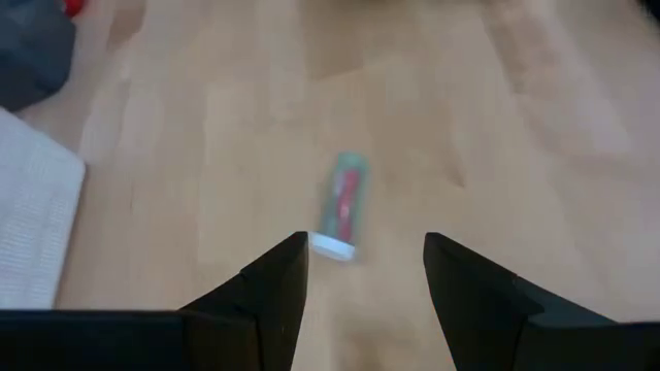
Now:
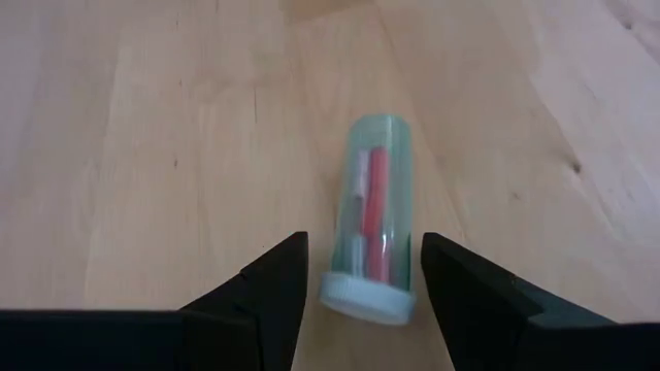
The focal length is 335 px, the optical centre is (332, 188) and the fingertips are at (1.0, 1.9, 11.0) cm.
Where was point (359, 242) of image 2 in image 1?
[333, 221]
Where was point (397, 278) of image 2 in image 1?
[350, 239]
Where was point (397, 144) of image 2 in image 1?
[357, 168]
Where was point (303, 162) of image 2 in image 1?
[309, 175]
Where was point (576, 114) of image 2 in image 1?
[469, 151]
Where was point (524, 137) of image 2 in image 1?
[434, 165]
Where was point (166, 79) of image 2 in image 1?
[235, 115]
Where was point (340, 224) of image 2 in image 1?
[324, 211]
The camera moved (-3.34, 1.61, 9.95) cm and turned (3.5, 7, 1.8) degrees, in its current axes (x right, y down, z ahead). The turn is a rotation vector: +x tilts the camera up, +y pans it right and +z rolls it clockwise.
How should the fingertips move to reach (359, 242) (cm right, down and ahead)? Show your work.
Same point in image 1: (333, 221)
Lens distortion: small
With the camera's turn undone = (333, 221) rotated by (-3.5, -7, -1.8) degrees = (293, 243)
Disparity in x = 293 − 359 = -66 px
Pixels from centre = 293 − 332 = -39 px
Depth = (focal length × move right − pixels from centre × move ahead) ÷ disparity = (335 × (-3.34) − (-39) × 9.95) ÷ (-66) = (-1118.9 − (-388.05)) ÷ (-66) = -730.85 ÷ (-66) = 11.1 cm
Right of the camera = (x − centre x) × depth ÷ focal length = (359 − 332) × 11.1 ÷ 335 = 0.9 cm
Down from the camera = (y − centre y) × depth ÷ focal length = (242 − 188) × 11.1 ÷ 335 = 1.8 cm
From the fingertips = (right, down, depth) − fingertips = (0.9, 1.8, 11.1) − (1.0, 1.9, 11.0) = (-0.1, -0.1, 0.1) cm
Between the fingers? yes
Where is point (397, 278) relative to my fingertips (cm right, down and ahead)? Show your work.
Same point in image 1: (350, 239)
Lens distortion: small
With the camera's turn undone = (350, 239) rotated by (-3.5, -7, -1.8) degrees = (311, 260)
Disparity in x = 311 − 397 = -86 px
Pixels from centre = 311 − 332 = -21 px
Depth = (focal length × move right − pixels from centre × move ahead) ÷ disparity = (335 × (-3.34) − (-21) × 9.95) ÷ (-86) = (-1118.9 − (-208.95)) ÷ (-86) = -909.95 ÷ (-86) = 10.6 cm
Right of the camera = (x − centre x) × depth ÷ focal length = (397 − 332) × 10.6 ÷ 335 = 2.1 cm
Down from the camera = (y − centre y) × depth ÷ focal length = (278 − 188) × 10.6 ÷ 335 = 2.8 cm
From the fingertips = (right, down, depth) − fingertips = (2.1, 2.8, 10.6) − (1.0, 1.9, 11.0) = (1.1, 0.9, -0.4) cm
Between the fingers? yes
